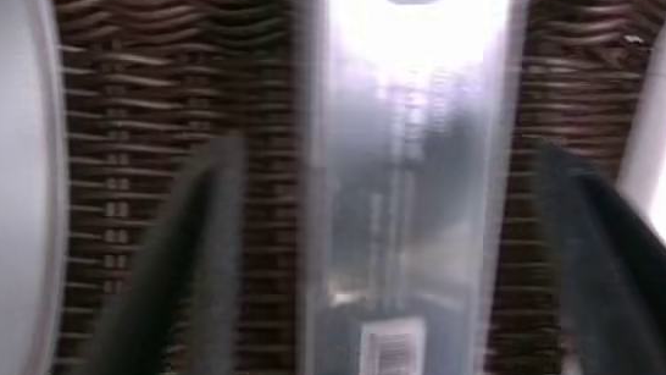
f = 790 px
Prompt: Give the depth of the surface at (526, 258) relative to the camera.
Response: 20.1 centimeters

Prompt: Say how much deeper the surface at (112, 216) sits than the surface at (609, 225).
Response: 7.7 centimeters

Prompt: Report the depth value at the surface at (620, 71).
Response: 21.0 centimeters

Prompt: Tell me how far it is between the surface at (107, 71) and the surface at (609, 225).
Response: 13.2 centimeters

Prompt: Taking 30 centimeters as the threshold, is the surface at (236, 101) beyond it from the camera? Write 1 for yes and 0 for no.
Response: 0

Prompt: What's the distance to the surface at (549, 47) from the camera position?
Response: 20.3 centimeters

